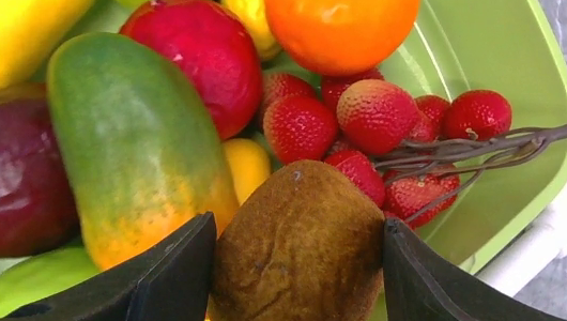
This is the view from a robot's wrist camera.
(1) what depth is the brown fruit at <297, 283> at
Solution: 0.122 metres
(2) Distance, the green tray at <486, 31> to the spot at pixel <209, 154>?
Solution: 0.217 metres
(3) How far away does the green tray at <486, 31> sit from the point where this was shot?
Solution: 0.296 metres
